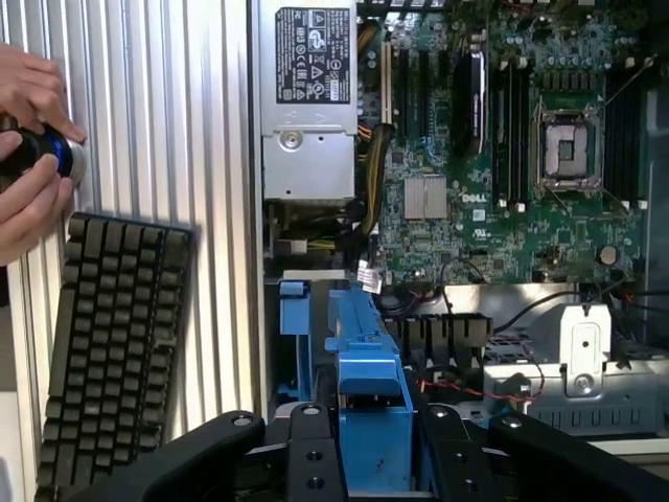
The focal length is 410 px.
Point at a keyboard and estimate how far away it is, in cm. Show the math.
Pixel: (110, 345)
Edge pixels: (53, 356), (172, 372)
Span in the image = √((172 − 53)² + (372 − 356)²) = 120 px
True span ≈ 12.0 cm
Depth = focal length × true span ÷ span in the image = 410 × 12.0 ÷ 120 = 41.0 cm
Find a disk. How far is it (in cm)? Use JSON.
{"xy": [372, 387], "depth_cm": 11.9}
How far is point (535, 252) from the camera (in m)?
0.45
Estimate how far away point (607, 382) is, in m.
0.38
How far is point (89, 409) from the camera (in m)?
0.42
